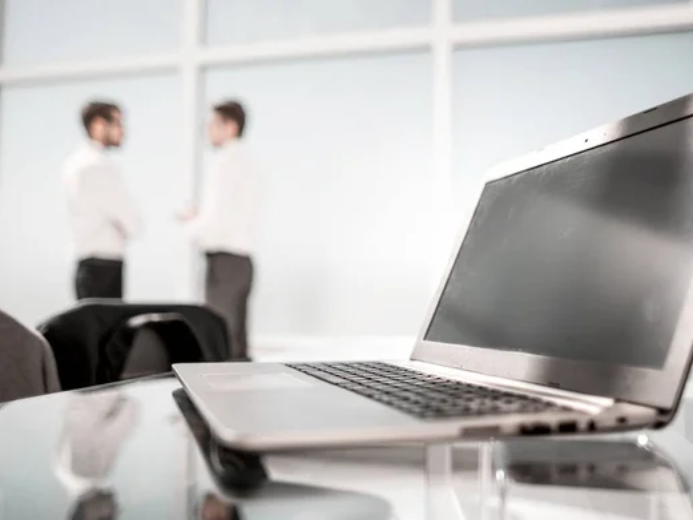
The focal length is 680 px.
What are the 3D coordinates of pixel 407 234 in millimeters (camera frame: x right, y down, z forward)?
(312, -129, 3450)

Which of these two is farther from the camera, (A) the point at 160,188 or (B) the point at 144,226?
(A) the point at 160,188

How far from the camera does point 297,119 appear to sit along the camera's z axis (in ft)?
11.7

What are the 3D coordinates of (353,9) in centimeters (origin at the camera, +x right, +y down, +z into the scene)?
(4, -131, 355)

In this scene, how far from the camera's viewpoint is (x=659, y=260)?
43 centimetres

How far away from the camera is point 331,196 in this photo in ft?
11.6

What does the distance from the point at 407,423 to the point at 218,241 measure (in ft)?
8.75

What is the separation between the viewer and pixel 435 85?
338 cm

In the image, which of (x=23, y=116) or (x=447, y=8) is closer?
(x=447, y=8)

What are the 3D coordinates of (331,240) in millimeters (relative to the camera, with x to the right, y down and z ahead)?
(-77, -105, 3574)

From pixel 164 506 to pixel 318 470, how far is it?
87mm

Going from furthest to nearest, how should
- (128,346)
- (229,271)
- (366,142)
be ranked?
(366,142), (229,271), (128,346)

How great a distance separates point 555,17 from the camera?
324cm

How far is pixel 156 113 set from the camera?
378cm

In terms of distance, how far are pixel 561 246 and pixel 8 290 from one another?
4.05 meters

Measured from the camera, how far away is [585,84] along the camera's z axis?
3262mm

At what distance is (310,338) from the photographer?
3529 mm

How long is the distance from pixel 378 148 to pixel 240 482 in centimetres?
319

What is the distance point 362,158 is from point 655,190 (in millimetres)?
3055

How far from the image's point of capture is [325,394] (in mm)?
447

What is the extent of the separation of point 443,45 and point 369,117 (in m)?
0.51

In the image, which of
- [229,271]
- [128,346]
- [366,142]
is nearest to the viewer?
[128,346]

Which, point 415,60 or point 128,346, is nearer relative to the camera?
point 128,346
